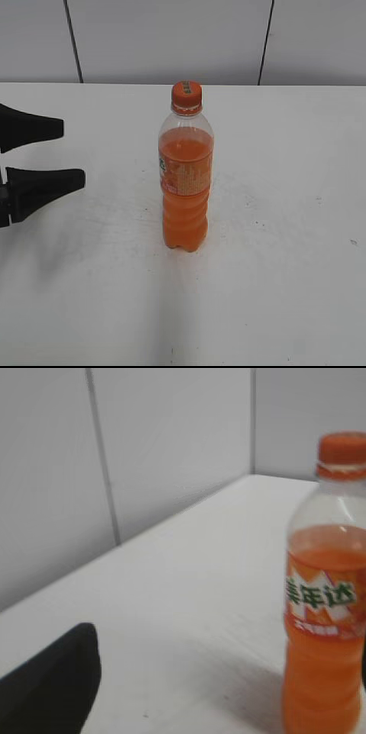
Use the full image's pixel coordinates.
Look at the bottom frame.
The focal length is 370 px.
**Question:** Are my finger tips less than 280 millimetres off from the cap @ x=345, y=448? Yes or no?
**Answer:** Yes.

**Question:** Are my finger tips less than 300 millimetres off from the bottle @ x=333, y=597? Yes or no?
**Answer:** Yes.

